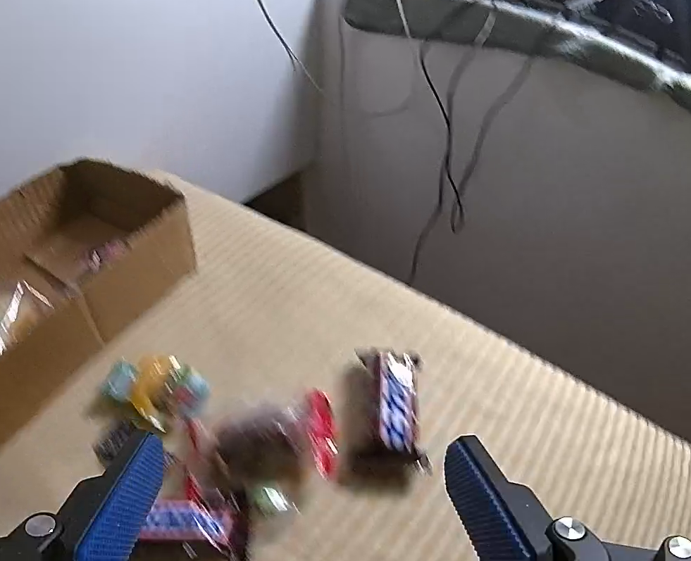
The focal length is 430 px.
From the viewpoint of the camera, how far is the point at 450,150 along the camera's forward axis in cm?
56.6

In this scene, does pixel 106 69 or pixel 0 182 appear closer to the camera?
pixel 0 182

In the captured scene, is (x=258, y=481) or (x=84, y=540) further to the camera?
(x=258, y=481)

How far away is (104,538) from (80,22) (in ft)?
1.386

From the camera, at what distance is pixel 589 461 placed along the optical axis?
22.1 cm

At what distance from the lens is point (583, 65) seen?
1.298ft

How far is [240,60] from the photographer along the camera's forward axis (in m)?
0.491

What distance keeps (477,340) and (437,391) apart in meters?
0.053

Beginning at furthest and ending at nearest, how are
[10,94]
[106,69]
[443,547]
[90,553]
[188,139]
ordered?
1. [188,139]
2. [106,69]
3. [10,94]
4. [443,547]
5. [90,553]

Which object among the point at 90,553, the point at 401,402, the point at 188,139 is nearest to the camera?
the point at 90,553

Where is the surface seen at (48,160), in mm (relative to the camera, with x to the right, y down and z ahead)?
(-281, -126, 338)

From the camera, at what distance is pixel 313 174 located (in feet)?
2.422

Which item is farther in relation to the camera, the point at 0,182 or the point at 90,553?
the point at 0,182

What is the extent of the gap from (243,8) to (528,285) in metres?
0.528

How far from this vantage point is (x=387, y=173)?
649 millimetres

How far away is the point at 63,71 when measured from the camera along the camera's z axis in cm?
30.8

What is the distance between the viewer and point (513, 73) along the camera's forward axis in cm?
45.3

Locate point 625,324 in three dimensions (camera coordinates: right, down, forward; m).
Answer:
(0.392, 0.050, 0.514)

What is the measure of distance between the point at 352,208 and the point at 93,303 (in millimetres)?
540

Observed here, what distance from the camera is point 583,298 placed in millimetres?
540

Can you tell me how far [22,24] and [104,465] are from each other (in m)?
0.363

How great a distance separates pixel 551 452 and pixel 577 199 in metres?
0.367

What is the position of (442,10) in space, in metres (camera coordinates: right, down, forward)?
(0.128, -0.337, 0.457)
